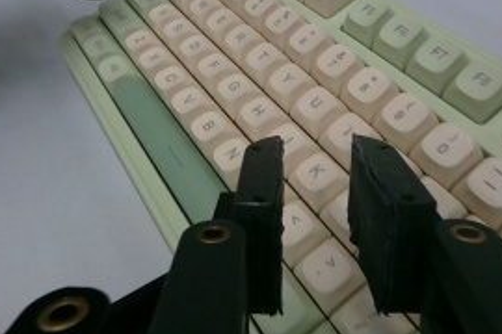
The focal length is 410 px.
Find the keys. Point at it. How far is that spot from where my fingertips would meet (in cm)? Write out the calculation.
Where the fingertips would meet: pixel (313, 166), depth ≈ 11.2 cm
Keys: pixel (317, 175), depth ≈ 14.3 cm
Ahead = object depth - fingertip depth = 14.3 - 11.2 = 3.1 cm
Right of the fingertips ≈ 0.4 cm
Down from the fingertips ≈ 0.5 cm
Total distance = √(ahead² + right² + down²) = √(3.1² + 0.4² + 0.5²) = 3.2 cm
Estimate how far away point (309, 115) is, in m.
0.157
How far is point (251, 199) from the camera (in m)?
0.074
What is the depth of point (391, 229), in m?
0.073
